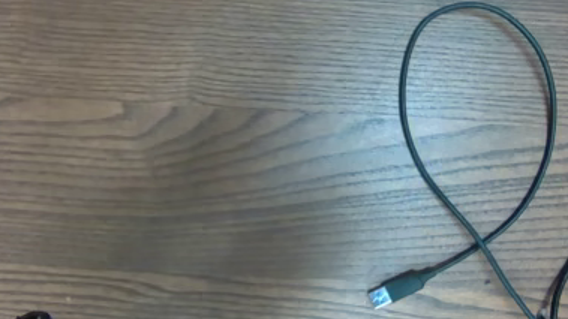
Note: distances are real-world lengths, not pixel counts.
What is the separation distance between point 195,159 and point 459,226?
0.644ft

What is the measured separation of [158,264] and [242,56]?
0.163 metres

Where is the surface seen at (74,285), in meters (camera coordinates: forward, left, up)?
(0.358, 0.153, -0.092)

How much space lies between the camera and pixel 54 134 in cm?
35.9

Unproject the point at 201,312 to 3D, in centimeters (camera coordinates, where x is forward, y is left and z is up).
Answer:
(35.4, 6.0, -11.1)

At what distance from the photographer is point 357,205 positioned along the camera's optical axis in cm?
34.9

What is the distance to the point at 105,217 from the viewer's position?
357mm

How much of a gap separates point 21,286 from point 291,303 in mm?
199

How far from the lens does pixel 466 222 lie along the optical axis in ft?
1.126

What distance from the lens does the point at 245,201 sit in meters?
0.352

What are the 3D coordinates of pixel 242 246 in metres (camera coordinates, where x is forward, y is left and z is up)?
(0.353, 0.030, -0.063)

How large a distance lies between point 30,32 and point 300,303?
0.912 ft

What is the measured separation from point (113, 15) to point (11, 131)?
0.112 metres

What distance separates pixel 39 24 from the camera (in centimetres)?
36.0

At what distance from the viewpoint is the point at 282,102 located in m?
0.351

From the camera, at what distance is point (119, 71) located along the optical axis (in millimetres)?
357

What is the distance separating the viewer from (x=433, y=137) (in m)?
0.346

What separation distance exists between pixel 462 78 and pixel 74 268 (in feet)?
1.028
